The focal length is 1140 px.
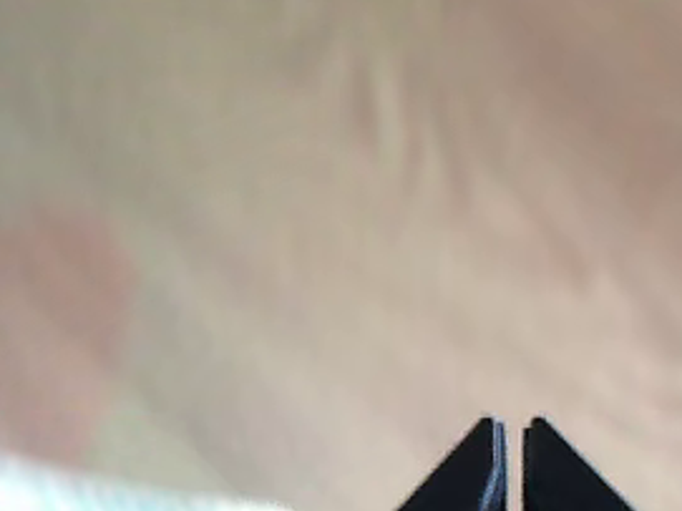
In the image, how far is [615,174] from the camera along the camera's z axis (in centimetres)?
31.8

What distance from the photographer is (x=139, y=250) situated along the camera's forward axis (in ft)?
1.010

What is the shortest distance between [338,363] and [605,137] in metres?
0.103

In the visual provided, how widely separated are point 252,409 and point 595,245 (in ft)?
0.333

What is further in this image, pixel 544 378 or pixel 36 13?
pixel 36 13

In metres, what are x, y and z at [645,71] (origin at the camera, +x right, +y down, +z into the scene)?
(0.092, -0.056, 0.335)

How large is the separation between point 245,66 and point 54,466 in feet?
0.404

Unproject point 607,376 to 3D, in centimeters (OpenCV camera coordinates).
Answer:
(6.9, 3.1, 29.0)

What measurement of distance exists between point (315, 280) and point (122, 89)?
8.1 cm

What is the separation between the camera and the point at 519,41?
34.0cm

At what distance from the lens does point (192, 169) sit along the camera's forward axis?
319 mm

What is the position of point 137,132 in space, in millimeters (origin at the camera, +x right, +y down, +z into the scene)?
(-56, -34, 325)

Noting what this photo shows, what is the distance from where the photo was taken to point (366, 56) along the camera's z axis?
1.105 ft

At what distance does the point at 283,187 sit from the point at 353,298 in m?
0.039

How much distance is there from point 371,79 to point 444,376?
3.72 inches

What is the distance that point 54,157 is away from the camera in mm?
321

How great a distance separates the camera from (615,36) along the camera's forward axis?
34.1 centimetres

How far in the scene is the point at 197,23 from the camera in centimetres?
34.2

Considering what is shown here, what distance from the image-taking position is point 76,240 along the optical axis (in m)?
0.310

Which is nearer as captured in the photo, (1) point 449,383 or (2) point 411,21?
(1) point 449,383
